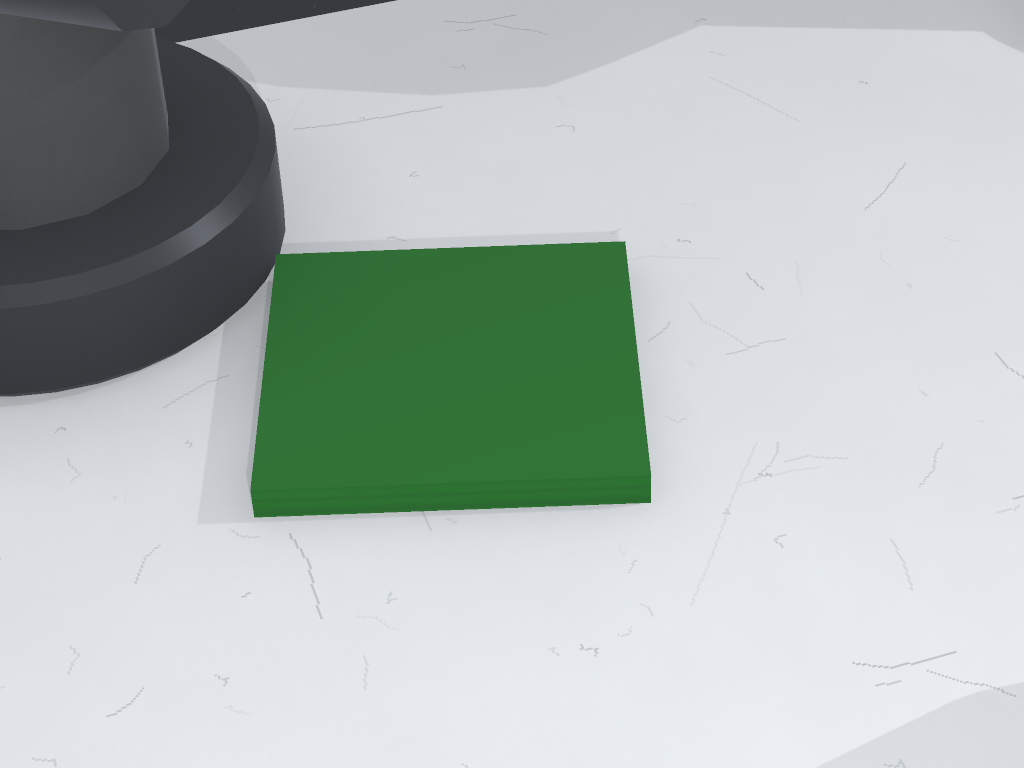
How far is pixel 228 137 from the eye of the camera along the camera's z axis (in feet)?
1.85

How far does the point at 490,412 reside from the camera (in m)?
0.51

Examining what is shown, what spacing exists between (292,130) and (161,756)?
9.58 inches

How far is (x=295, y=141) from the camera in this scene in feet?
2.05

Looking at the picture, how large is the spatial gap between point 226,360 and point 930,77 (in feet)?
0.79

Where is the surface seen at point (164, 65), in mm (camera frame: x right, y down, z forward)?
(-98, -90, 594)

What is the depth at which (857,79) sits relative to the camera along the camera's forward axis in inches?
25.34

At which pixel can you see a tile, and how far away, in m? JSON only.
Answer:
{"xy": [450, 382], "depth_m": 0.522}

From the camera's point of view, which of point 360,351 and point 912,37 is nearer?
point 360,351

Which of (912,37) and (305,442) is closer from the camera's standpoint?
(305,442)

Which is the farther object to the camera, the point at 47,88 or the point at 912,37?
the point at 912,37

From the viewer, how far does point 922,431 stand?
20.33 inches

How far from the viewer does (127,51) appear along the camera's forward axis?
0.53 metres

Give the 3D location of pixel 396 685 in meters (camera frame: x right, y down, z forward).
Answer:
(-0.025, 0.066, 0.457)

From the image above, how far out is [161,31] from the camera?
2.00 meters

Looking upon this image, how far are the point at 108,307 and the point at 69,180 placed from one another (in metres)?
0.04

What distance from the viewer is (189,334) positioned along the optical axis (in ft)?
1.78

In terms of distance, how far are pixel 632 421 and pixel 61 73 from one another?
0.16 meters
